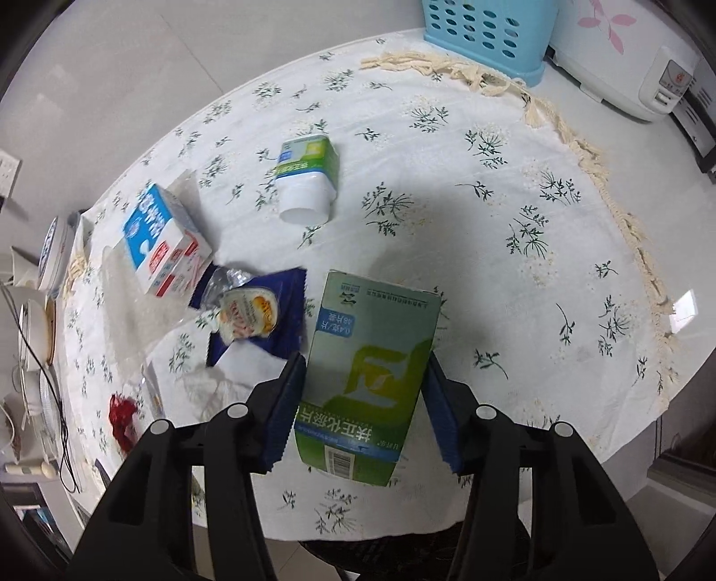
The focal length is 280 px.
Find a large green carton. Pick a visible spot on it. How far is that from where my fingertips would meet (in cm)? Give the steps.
Where the fingertips would meet: pixel (367, 367), depth ~ 12.9 cm
Large green carton: pixel (374, 334), depth ~ 10.6 cm
Forward = object depth - fingertip depth = 10.6 - 12.9 = -2.3 cm
Right of the fingertips ~ 0.2 cm
Down from the fingertips ~ -2.0 cm
Total distance = sqrt(forward**2 + right**2 + down**2) = sqrt((-2.3)**2 + 0.2**2 + (-2.0)**2) = 3.1 cm
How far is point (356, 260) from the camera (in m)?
0.199
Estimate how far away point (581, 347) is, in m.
0.153
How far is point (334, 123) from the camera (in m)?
0.233
